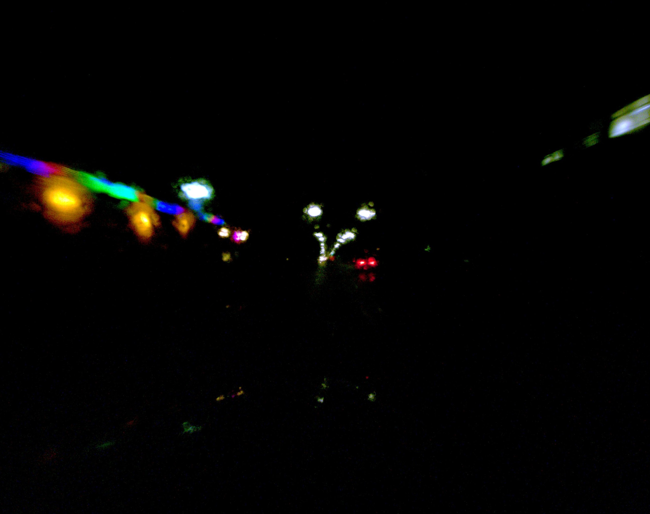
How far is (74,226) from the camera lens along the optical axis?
374 inches

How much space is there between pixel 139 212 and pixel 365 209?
26703 mm

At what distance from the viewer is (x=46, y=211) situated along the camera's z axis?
8.56 metres

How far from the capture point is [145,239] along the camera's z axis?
1323 centimetres

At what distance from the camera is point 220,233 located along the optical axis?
59.1 feet

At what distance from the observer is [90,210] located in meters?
10.3

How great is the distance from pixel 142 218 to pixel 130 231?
1048 millimetres

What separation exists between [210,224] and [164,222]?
4.76 meters

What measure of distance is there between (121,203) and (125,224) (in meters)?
1.10

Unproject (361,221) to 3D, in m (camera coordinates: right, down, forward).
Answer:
(9.98, -10.68, 64.58)

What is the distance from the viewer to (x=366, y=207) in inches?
1312

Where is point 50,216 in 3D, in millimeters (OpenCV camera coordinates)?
(-10464, -1620, 8655)

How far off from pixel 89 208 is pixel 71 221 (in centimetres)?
99

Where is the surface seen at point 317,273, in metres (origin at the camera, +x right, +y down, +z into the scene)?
(-0.89, 1.47, 24.20)

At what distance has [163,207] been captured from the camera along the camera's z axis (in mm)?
14687

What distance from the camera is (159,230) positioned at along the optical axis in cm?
1455

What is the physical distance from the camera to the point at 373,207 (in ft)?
109

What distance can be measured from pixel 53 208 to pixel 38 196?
55 cm
